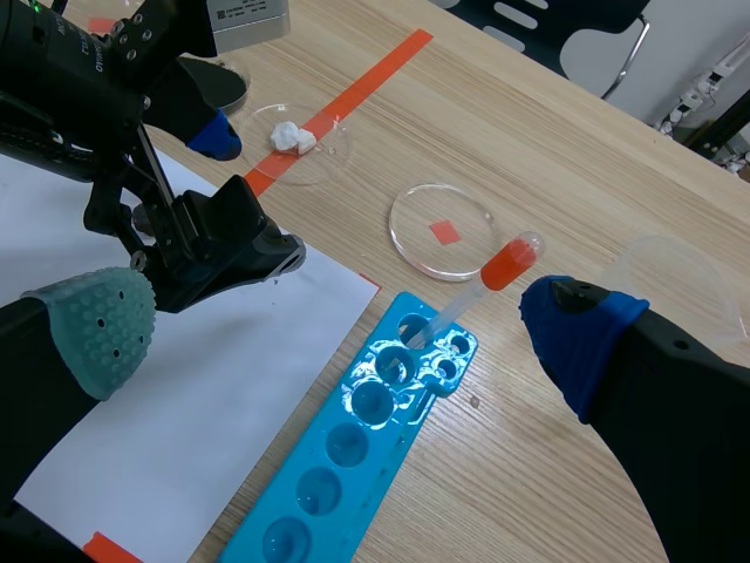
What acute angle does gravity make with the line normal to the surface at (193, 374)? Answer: about 1 deg
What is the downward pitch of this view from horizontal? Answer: about 57 deg
